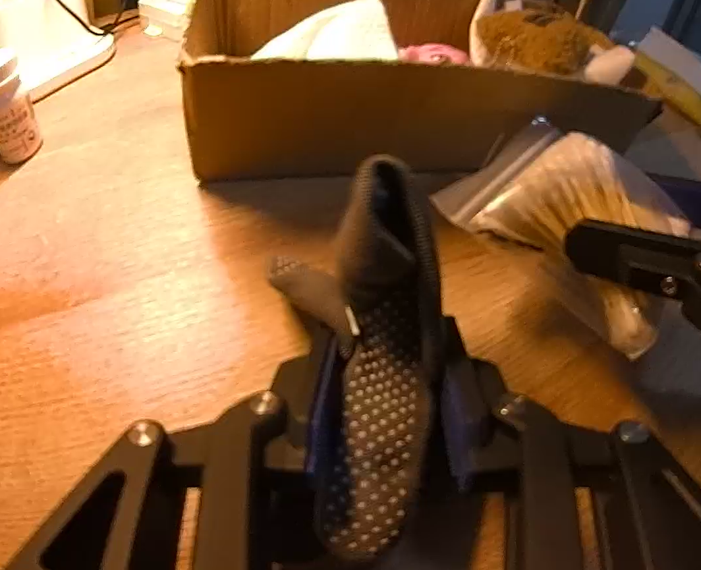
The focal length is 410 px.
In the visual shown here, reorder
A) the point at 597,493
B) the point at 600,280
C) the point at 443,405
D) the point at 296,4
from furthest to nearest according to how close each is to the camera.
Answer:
the point at 296,4 > the point at 600,280 > the point at 443,405 > the point at 597,493

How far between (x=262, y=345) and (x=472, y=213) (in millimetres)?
84

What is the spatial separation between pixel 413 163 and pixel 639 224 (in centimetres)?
10.9

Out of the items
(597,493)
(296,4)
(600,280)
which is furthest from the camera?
(296,4)

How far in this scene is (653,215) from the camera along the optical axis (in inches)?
4.59

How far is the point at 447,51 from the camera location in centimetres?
20.1

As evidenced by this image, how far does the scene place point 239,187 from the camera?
178mm

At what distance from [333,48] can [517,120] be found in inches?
3.81

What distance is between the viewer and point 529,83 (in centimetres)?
14.3

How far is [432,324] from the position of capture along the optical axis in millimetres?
97

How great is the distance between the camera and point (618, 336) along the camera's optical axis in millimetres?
109

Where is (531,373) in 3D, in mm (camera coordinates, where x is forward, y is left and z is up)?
(141, -68, -36)

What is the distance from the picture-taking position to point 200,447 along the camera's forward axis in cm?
7.7

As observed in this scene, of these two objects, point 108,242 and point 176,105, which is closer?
point 108,242

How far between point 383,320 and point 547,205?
0.068 m

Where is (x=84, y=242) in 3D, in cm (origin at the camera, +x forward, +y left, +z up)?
(15.0, 11.8, 1.4)

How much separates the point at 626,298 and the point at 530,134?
8.4cm

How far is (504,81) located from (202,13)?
0.155 m

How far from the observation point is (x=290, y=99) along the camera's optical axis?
139 millimetres

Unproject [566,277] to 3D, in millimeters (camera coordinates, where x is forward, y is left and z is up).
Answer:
(127, -75, 1)

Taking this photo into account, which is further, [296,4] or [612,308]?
[296,4]

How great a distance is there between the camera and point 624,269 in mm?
97

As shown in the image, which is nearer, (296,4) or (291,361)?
(291,361)
